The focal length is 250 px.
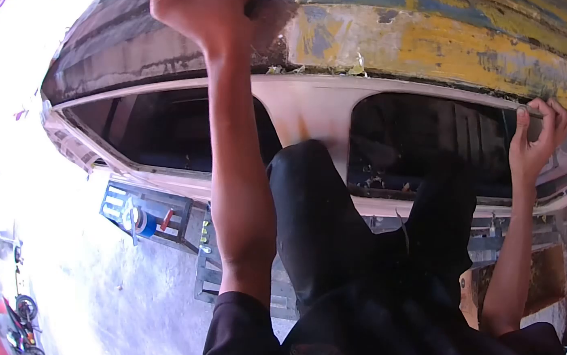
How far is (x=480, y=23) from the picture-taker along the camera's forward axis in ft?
0.640

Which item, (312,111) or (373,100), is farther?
(373,100)

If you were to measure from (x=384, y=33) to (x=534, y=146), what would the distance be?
0.268m

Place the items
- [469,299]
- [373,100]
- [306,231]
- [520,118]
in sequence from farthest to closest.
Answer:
[373,100], [469,299], [306,231], [520,118]

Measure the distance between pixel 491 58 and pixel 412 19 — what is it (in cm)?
12.0

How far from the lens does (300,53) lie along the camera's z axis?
289mm

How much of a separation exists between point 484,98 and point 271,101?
0.312 meters

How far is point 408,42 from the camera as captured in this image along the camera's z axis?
24.1 cm

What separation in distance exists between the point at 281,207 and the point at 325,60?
25.2cm

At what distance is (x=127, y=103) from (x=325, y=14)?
4.357ft

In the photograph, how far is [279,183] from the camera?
1.421 ft

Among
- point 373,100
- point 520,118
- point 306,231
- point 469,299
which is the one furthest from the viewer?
point 373,100

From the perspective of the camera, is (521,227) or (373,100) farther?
(373,100)

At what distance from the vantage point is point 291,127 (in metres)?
0.439

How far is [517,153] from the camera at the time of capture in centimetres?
23.6

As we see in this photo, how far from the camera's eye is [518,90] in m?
0.213

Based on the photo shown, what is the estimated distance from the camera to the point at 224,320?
0.237 metres

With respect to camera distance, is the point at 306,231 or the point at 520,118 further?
the point at 306,231

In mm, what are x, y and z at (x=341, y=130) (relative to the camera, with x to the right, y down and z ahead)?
(98, -81, 414)

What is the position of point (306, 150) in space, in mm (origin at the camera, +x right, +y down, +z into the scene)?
(40, -47, 437)

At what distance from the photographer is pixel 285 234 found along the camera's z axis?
0.427 meters

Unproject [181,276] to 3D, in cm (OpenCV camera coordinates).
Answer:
(-103.3, 95.4, 217.8)

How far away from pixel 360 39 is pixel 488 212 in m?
0.901
